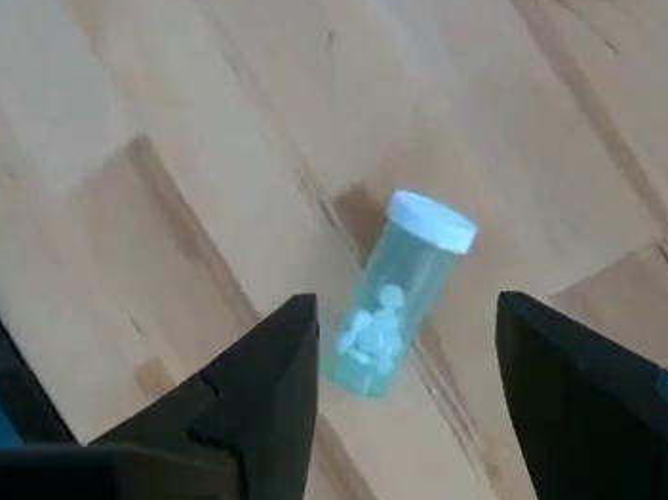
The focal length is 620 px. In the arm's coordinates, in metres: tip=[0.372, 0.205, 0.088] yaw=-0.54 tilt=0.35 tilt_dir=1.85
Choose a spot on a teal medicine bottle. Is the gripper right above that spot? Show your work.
Teal medicine bottle: pixel (391, 291)
Going straight down, the gripper lands at: (461, 244)
Offset right in the image ≈ -0.022 m
Offset up in the image ≈ -0.016 m
Image right, in the arm's axes = (cos(yaw), sin(yaw)) = (cos(-0.54), sin(-0.54)) = (0.858, -0.514)
Image up, in the arm's axes = (-sin(yaw), cos(yaw)) = (0.514, 0.858)
Move = offset right * image right + offset up * image up = -0.022 * (0.858, -0.514) + (-0.016) * (0.514, 0.858) = (-0.027, -0.002) m
Goal = tip + move = (0.372, 0.205) + (-0.027, -0.002) = (0.345, 0.203) m
Distance to move = sqrt((-0.027)^2 + (-0.002)^2) = 0.027 m
Lined up (within 0.02 m)? 0.027 >= 0.02, so no
